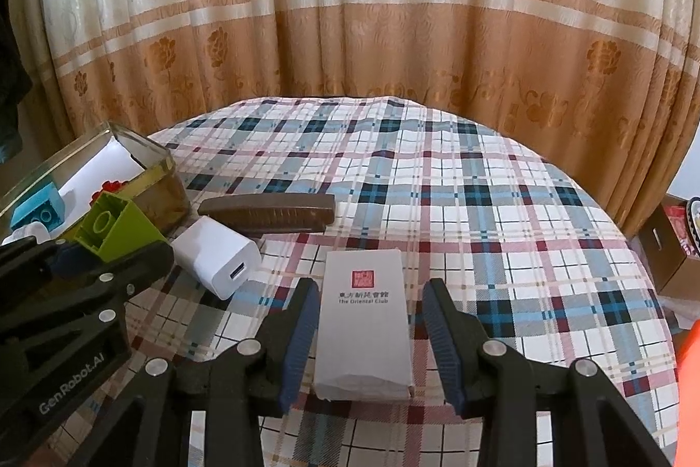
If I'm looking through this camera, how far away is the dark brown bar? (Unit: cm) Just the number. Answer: 20.5
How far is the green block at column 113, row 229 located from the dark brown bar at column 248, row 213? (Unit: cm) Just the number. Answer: 10.2
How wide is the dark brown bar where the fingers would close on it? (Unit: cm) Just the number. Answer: 2.7
